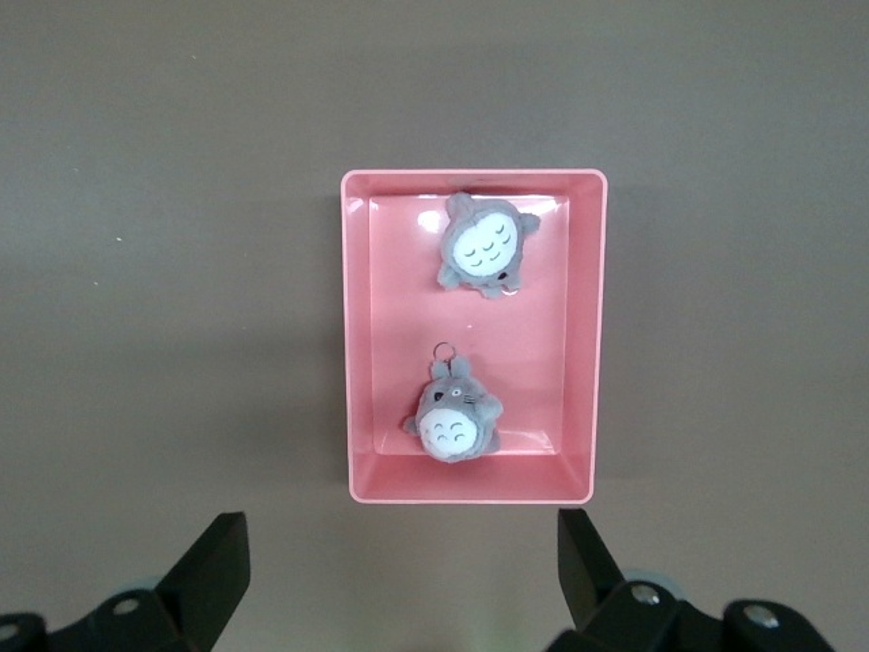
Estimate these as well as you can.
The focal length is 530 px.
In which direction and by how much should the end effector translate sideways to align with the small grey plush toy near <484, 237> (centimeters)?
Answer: right 5.9 centimeters
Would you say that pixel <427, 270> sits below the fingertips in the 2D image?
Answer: no
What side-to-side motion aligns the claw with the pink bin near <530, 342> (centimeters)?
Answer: right 11.9 centimeters
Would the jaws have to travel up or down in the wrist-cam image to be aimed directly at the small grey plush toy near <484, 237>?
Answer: up
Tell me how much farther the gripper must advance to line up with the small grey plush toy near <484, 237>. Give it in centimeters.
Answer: roughly 35.7 centimeters
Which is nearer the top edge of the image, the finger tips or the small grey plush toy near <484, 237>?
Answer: the small grey plush toy near <484, 237>
